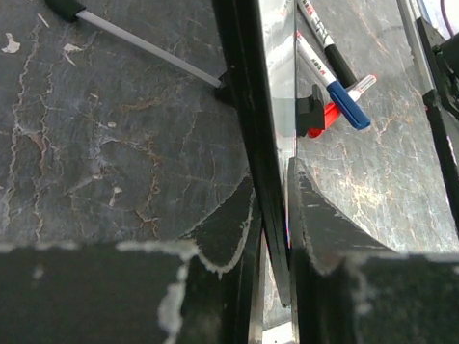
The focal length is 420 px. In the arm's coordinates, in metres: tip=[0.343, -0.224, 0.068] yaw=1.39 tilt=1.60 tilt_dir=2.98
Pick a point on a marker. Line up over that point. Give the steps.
Marker: pixel (352, 112)
Going straight down, the gripper lands at: (192, 231)
Offset right in the picture ≈ 0.105 m
Offset up in the picture ≈ 0.119 m
Picture right, in the arm's axes = (cos(yaw), sin(yaw)) = (cos(1.39), sin(1.39)) = (0.180, 0.984)
Picture up, in the arm's axes = (-sin(yaw), cos(yaw)) = (-0.984, 0.180)
Move = offset right × picture right + offset up × picture up = 0.105 × (0.180, 0.984) + 0.119 × (-0.984, 0.180) = (-0.098, 0.125) m
New position = tip + move = (0.343, -0.224) + (-0.098, 0.125) = (0.245, -0.099) m
Length of the move = √((-0.098)² + 0.125²) = 0.159 m
Lined up before moving (within 0.02 m)? 0.159 ≥ 0.02, so no
